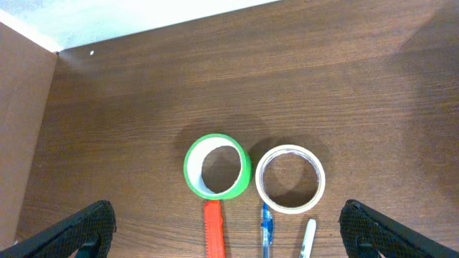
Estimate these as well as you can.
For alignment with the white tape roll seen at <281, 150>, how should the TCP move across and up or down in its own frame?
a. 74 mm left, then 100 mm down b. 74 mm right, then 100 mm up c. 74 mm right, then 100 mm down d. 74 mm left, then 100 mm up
c
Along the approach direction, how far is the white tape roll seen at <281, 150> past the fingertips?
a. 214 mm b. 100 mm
a
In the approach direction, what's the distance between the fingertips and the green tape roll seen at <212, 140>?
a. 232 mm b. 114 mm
a
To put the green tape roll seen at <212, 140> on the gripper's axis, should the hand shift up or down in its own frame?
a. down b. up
a
